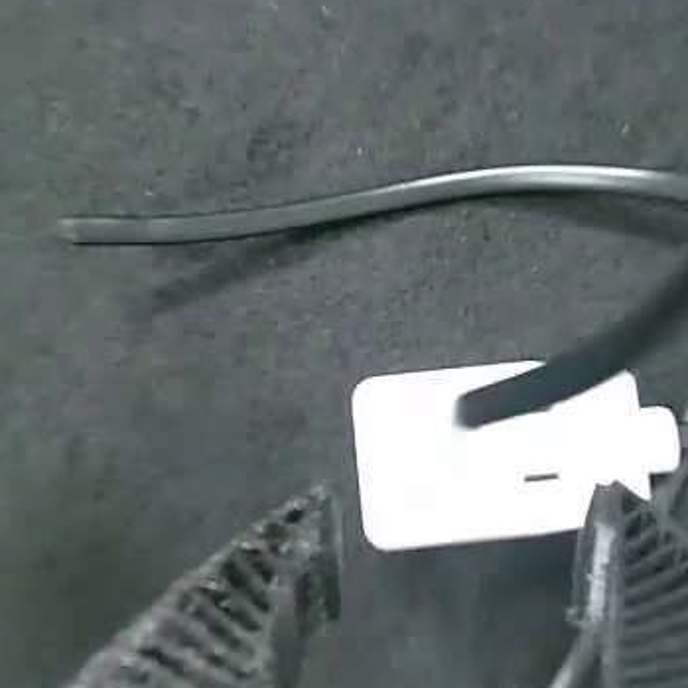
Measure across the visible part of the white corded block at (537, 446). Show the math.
Actual size ≈ 5.1 cm
Endpoints: (357, 465), (676, 433)
Size in the image = sqrt((676 - 357)^2 + (465 - 433)^2) = 321 px
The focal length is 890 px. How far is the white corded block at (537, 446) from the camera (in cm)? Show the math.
Distance = focal length * actual size / size in the image = 890 * 5.1 / 321 = 14.1 cm
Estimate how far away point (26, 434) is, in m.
0.161
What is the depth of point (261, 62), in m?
0.166
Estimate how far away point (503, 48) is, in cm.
16.6
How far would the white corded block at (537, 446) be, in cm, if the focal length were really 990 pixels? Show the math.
Distance = focal length * actual size / size in the image = 990 * 5.1 / 321 = 15.7 cm
